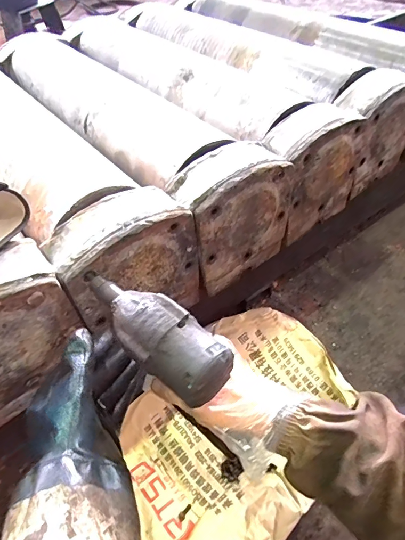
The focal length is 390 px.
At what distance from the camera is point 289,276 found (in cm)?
122.5

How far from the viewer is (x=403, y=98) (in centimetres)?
61.3

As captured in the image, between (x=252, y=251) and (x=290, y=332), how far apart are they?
0.438 meters

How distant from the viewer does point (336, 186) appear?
24.48 inches

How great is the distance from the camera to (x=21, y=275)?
37.1cm

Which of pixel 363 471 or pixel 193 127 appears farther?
pixel 193 127

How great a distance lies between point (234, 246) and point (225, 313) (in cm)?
56.3

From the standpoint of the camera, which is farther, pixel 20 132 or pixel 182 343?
pixel 20 132

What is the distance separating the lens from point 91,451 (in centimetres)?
31.9

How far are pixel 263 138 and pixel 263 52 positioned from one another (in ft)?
0.957

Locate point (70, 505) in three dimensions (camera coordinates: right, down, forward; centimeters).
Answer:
(-9.4, 16.7, 27.5)

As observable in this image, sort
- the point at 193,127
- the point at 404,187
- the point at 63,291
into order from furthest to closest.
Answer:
the point at 404,187
the point at 193,127
the point at 63,291

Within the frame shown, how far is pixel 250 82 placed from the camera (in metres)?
0.685

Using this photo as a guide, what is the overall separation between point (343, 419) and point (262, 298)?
2.489 ft

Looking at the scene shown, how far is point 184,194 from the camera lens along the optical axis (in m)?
0.458

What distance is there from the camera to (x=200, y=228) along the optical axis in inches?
18.11

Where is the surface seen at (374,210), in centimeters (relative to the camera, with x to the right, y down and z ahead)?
(57.3, -19.7, 128.5)

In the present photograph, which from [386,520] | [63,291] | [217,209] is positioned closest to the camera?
[386,520]

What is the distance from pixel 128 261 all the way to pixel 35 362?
5.98 inches

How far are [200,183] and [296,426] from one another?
0.923 ft

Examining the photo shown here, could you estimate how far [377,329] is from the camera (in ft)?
3.402

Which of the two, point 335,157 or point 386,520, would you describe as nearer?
point 386,520

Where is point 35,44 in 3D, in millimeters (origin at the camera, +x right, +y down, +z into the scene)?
(-357, -482, 826)
